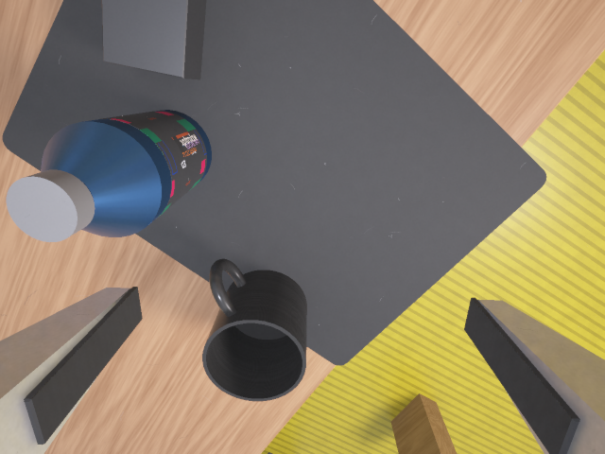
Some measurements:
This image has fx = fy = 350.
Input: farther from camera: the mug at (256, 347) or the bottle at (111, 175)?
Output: The mug is further.
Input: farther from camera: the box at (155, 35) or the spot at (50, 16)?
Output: The spot at (50, 16) is further.
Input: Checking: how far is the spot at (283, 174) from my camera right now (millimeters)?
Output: About 296 millimeters.
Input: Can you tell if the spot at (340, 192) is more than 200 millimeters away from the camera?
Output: yes
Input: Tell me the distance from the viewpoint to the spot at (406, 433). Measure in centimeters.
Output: That's 133.7 centimeters.
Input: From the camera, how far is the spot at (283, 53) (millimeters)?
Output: It's about 261 millimeters away.
